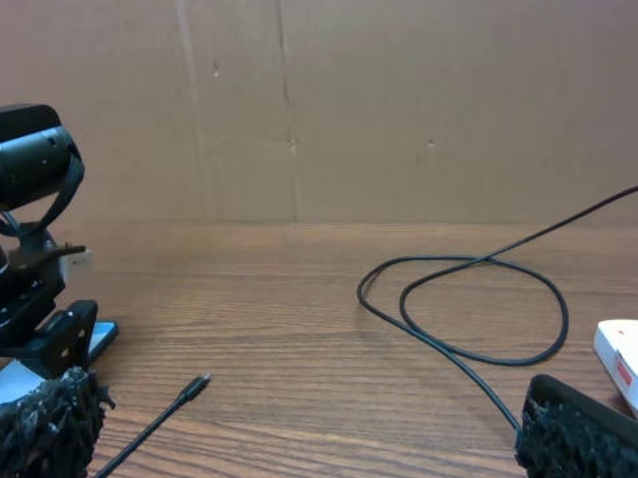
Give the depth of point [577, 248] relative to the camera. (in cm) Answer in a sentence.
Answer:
The distance from the camera to point [577, 248] is 50.9 cm.
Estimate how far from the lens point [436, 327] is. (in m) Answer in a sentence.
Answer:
Along the camera's viewing axis, point [436, 327] is 0.399 m out.
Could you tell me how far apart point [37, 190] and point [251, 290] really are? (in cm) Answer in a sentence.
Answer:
Point [37, 190] and point [251, 290] are 24.0 cm apart.
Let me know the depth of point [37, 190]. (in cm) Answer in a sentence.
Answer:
From the lens, point [37, 190] is about 30.0 cm away.
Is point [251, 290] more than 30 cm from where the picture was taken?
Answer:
Yes.
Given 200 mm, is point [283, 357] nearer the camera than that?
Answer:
No.
